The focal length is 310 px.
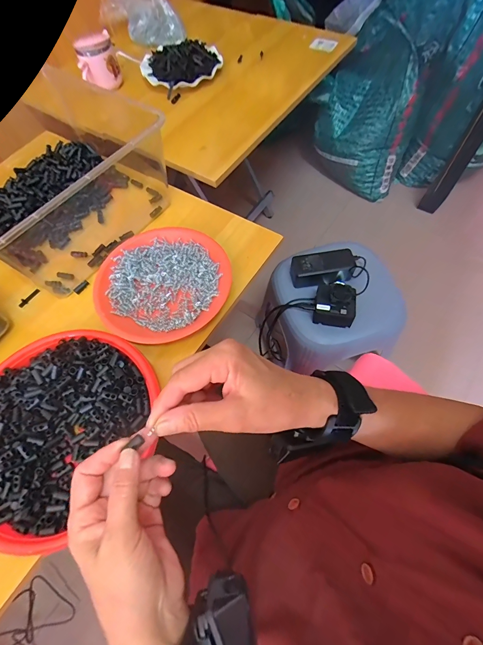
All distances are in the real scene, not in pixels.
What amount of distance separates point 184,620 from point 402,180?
56.68 inches

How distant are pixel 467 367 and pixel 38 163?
6.658ft

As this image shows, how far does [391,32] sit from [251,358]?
46.33 inches

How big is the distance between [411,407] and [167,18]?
3.326 ft

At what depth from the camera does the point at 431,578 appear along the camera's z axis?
0.204 m

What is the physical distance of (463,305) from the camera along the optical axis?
153.8cm

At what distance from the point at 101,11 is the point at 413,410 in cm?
111.5

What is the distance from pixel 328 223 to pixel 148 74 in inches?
36.15

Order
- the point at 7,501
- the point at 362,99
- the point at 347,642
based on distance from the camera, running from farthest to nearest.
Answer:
1. the point at 362,99
2. the point at 7,501
3. the point at 347,642

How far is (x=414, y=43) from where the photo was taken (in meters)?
0.919

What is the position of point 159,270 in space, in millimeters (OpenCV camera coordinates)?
(-125, -78, 471)

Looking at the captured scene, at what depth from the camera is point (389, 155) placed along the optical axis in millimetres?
1104

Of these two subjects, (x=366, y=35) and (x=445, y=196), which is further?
(x=445, y=196)

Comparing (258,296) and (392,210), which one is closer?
(258,296)

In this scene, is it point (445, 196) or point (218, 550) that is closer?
point (218, 550)

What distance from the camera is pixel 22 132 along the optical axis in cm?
73.0

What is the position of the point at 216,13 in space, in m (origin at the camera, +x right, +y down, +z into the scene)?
(-0.076, -0.958, 0.961)

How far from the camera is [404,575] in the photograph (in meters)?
0.216

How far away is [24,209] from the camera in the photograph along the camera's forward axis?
52.6 centimetres

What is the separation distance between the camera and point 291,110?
106.8 cm

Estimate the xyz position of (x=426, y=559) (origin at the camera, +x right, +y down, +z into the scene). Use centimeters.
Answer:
(12.6, 16.1, 21.2)

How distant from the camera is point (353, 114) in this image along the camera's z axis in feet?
3.549

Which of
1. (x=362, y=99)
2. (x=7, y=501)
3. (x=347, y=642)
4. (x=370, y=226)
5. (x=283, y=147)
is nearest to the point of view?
(x=347, y=642)
